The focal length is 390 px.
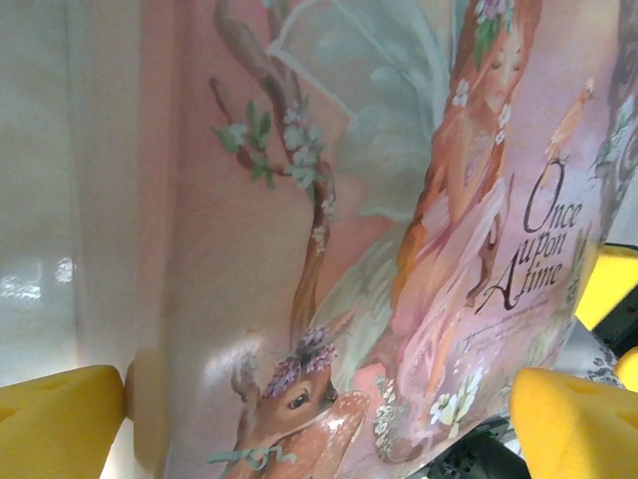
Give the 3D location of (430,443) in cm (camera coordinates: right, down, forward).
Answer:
(4.5, 7.6, 14.8)

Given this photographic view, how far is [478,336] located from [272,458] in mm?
89

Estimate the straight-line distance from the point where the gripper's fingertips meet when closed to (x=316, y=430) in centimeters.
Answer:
1.3

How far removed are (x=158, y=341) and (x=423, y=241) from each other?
0.217 ft

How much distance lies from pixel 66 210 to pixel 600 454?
0.143 metres

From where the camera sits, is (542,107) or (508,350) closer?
(542,107)

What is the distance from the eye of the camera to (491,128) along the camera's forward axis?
10.1 centimetres

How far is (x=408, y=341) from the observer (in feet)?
0.364

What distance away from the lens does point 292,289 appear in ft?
0.264

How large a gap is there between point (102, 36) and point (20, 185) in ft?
0.157

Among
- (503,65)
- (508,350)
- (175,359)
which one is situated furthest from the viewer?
(508,350)

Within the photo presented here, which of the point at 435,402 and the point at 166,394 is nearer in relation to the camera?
the point at 166,394

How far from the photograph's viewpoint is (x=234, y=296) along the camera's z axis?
0.242 feet

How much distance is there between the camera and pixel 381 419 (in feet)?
0.380

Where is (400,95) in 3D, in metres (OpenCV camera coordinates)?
(0.018, -0.030, 0.080)

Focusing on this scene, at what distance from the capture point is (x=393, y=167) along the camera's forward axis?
0.285ft

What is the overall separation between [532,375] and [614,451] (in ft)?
0.075

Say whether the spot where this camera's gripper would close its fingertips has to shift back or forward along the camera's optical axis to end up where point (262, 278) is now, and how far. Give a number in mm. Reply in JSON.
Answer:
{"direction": "back", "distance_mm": 18}

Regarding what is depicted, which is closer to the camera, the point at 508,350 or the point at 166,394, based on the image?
the point at 166,394

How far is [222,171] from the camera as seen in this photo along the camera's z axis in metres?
0.067

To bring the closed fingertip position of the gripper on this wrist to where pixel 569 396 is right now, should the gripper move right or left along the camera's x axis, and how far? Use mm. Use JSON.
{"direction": "right", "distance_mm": 49}

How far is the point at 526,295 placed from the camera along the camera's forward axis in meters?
0.160

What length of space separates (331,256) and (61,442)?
0.206 feet

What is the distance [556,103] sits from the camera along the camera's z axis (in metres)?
0.119

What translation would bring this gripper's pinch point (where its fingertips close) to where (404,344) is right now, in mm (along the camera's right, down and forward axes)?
(25, -6, 17)

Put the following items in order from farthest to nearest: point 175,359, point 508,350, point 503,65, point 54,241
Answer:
1. point 508,350
2. point 54,241
3. point 503,65
4. point 175,359

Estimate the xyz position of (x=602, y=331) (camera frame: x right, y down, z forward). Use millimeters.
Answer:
(185, 57, 247)
